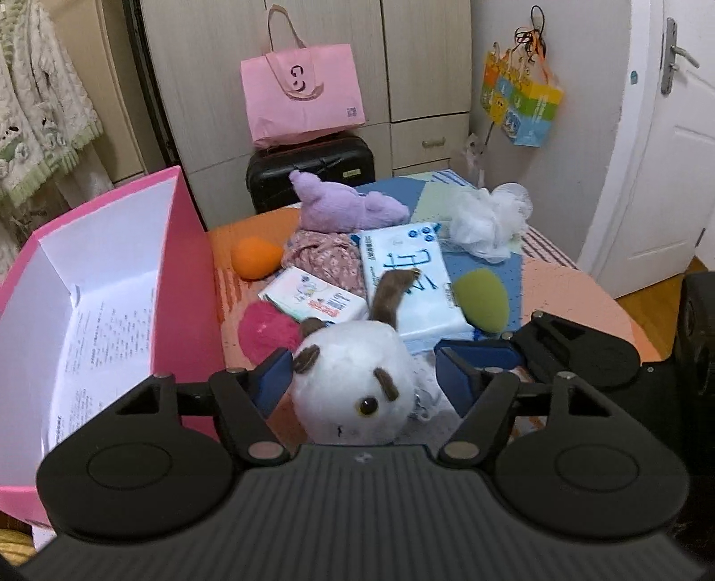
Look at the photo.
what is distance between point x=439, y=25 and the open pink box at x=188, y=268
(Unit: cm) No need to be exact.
approximately 111 cm
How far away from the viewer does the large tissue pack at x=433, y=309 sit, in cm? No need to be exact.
approximately 24 cm
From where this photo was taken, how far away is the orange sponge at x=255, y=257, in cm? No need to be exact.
approximately 29 cm
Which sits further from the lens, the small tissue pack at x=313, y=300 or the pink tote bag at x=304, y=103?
the pink tote bag
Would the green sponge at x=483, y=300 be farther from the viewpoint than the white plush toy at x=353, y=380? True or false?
true
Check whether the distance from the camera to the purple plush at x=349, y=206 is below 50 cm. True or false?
true
